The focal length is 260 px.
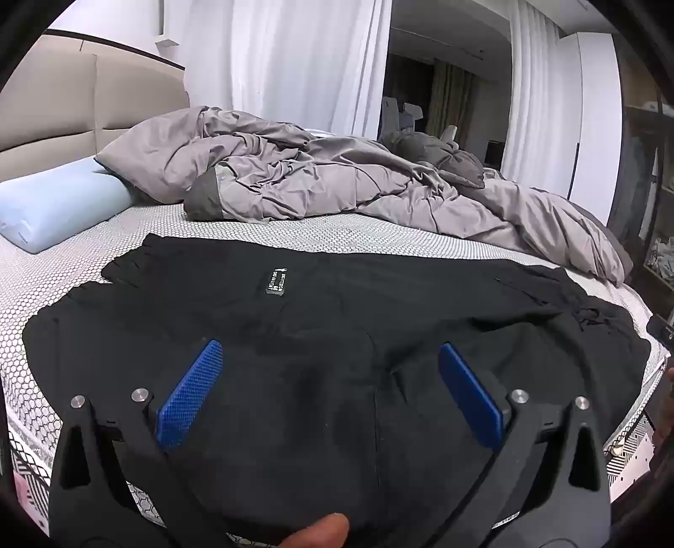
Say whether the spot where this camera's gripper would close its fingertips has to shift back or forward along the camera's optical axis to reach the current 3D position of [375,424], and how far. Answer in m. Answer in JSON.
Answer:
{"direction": "forward", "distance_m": 0.054}

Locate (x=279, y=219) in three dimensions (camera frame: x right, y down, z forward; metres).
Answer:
(-0.129, -0.123, 0.641)

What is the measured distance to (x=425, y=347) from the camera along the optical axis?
27.9cm

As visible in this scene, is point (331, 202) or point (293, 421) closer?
point (293, 421)

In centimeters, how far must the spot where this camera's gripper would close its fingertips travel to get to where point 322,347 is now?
14.1

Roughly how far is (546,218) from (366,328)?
714mm

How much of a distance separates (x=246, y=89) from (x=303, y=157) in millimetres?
1161

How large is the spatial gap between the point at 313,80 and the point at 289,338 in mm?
1802

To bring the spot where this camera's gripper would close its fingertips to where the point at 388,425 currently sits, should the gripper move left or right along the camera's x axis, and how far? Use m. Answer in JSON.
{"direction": "right", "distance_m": 0.047}

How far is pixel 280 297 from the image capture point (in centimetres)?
33.4

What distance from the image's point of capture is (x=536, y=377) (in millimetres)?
238

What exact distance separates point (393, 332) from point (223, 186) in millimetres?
520

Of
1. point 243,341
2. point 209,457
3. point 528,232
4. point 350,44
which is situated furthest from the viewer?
point 350,44

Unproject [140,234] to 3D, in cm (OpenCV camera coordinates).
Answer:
(-42.7, -7.6, 46.6)

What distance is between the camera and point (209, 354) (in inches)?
3.35

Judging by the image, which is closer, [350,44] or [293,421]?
[293,421]

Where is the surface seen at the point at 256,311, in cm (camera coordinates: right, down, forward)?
(-9.0, 5.2, 30.3)

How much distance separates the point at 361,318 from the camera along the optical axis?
1.041 ft

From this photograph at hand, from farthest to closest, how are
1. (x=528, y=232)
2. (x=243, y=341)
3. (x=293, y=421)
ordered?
1. (x=528, y=232)
2. (x=243, y=341)
3. (x=293, y=421)

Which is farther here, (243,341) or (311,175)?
(311,175)

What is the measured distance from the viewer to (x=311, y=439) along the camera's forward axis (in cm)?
16.6

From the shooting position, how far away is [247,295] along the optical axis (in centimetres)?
32.7

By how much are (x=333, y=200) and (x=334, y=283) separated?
405 millimetres

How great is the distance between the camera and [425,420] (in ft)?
0.617

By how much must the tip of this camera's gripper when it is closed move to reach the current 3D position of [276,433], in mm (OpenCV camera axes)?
(-41, 91, 36)

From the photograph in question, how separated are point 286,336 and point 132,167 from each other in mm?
741

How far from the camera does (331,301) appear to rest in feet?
1.114
